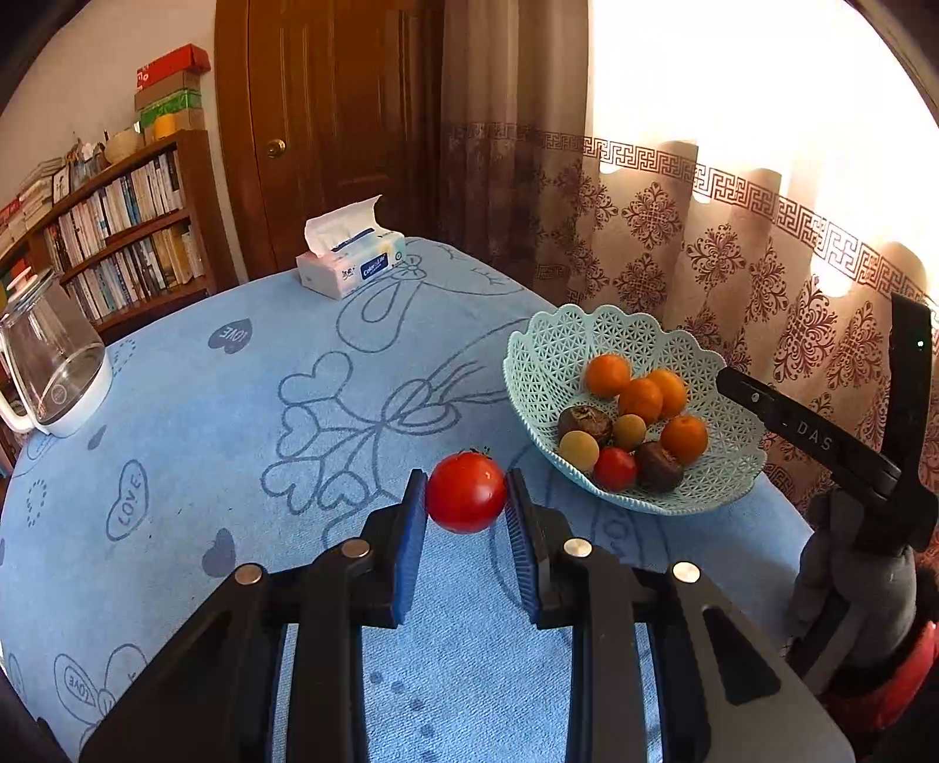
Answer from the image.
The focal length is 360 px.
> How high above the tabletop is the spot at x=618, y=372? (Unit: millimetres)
28
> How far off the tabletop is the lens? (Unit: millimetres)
214
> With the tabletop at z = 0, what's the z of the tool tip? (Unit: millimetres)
98
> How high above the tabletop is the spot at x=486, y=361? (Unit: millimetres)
0
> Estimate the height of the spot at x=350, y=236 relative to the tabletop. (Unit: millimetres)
56
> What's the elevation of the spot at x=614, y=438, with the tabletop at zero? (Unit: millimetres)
16
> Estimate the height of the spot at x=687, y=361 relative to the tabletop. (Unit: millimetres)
30
